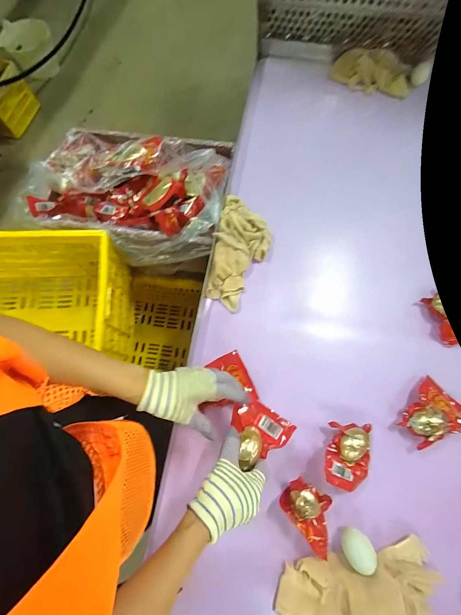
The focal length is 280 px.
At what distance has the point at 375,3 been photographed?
0.667 meters

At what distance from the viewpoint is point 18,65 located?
4.964 feet

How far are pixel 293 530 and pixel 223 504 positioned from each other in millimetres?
205

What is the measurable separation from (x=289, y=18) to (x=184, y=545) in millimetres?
1085

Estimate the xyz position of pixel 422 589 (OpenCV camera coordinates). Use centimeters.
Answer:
(28.9, 42.5, 41.6)

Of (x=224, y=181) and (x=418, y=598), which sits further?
(x=224, y=181)

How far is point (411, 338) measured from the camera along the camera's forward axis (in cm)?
58.0

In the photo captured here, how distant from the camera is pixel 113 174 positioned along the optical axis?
63.8 cm

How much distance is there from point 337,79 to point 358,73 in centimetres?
5.4

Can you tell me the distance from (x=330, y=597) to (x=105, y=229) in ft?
2.587

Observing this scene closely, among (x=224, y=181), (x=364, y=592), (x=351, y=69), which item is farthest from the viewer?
(x=351, y=69)

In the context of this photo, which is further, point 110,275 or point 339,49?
point 339,49

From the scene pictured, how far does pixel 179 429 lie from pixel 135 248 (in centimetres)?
41.0

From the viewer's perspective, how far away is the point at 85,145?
697 millimetres

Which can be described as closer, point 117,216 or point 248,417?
point 248,417

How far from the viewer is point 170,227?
61.5 centimetres

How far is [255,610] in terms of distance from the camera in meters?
0.412

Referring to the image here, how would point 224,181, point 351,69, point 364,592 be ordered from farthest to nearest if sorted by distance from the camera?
point 351,69 > point 224,181 > point 364,592

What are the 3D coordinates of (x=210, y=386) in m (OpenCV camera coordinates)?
(-0.028, 0.112, 0.390)

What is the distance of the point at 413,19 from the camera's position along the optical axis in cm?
68.8

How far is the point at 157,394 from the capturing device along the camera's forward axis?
38.5cm

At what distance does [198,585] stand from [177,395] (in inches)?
12.52

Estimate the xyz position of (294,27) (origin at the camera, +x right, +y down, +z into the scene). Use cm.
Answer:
(16.4, -72.3, 71.3)
